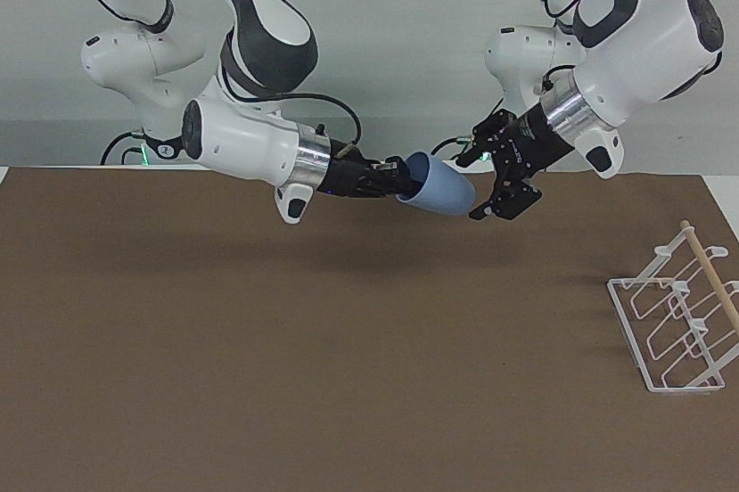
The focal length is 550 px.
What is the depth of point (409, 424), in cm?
90.3
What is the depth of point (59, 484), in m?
0.84
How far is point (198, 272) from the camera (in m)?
1.07
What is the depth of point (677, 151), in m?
2.07
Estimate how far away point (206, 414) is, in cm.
90.6
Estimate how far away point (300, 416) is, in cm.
90.6
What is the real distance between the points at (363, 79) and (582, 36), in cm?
120.7
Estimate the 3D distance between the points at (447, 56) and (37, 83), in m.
1.29
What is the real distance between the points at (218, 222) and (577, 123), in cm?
73.4
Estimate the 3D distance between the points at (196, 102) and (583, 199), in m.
0.90
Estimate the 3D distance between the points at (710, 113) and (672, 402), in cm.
147.4
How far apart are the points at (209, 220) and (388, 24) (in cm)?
89.3
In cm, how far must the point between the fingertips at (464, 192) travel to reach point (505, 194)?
8.3
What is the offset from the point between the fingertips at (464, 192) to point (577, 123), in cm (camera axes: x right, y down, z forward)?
9.1, -5.3, -17.0
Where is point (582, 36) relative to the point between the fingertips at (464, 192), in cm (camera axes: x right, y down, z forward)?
9.7, -15.5, -17.0
